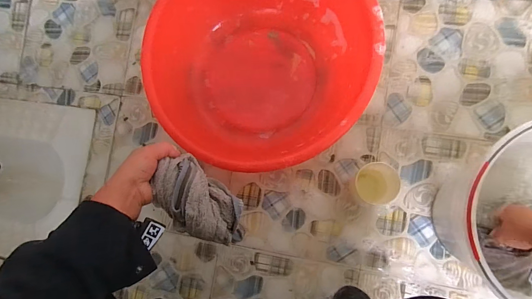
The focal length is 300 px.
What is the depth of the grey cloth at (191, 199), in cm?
44.0
